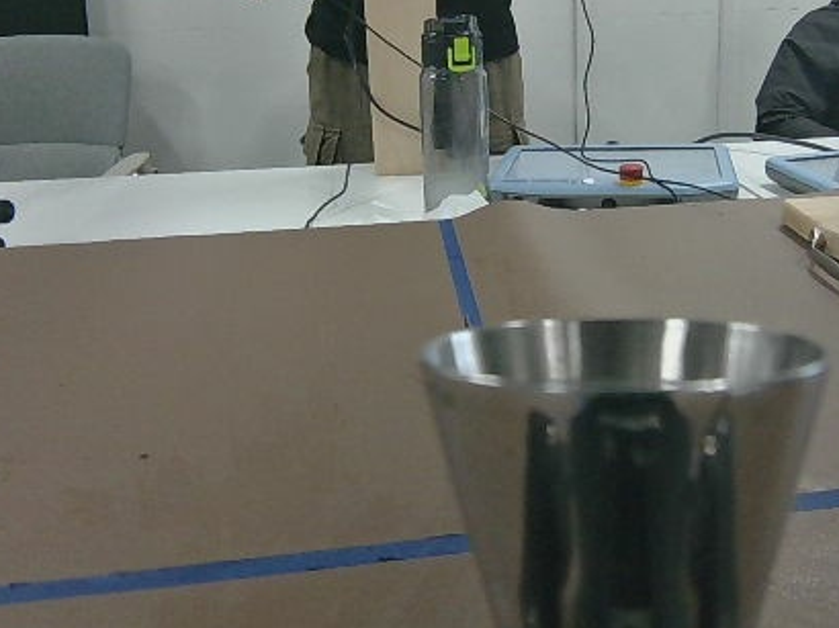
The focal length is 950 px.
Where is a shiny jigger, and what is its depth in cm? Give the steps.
Pixel: (623, 451)
Endpoints: (457, 491), (792, 491)
Apparent size = 792 − 457 = 335 px
True size ≈ 7.8 cm
Distance = focal length × true size ÷ apparent size = 950 × 7.8 ÷ 335 = 22.1 cm
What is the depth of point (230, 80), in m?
2.533
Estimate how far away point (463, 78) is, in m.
0.937
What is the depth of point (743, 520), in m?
0.211
